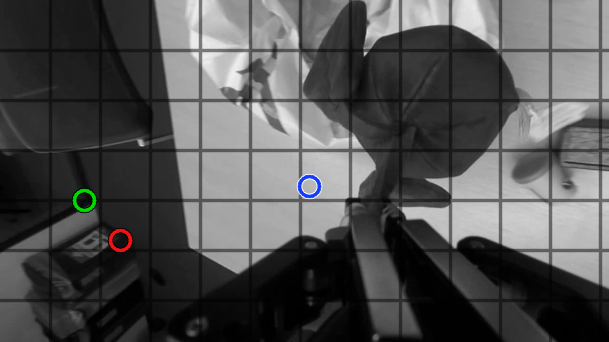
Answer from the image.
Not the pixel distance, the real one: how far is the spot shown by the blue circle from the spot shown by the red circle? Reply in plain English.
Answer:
3.210 meters
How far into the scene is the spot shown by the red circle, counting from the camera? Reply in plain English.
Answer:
Approximately 3.274 meters.
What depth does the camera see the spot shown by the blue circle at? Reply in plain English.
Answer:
It's about 0.653 meters away.
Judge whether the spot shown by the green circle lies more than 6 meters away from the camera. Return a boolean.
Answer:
False
